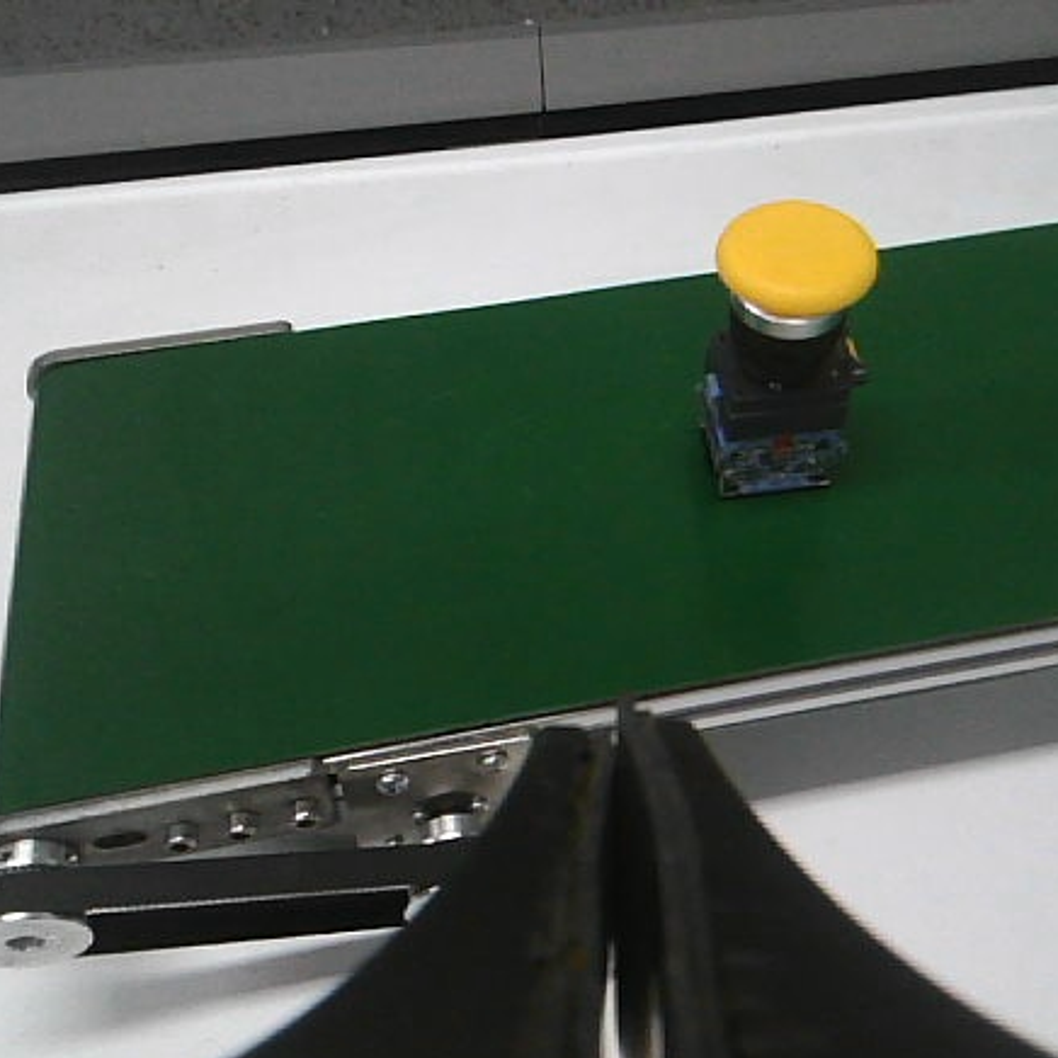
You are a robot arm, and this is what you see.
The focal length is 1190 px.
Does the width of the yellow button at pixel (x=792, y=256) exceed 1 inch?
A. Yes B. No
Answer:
A
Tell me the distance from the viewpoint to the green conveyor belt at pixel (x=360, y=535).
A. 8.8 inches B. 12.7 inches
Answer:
B
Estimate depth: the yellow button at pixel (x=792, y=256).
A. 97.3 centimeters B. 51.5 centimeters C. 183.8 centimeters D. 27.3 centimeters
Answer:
D
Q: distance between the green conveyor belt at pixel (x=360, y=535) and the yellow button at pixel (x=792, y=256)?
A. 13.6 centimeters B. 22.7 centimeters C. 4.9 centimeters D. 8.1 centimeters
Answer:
A
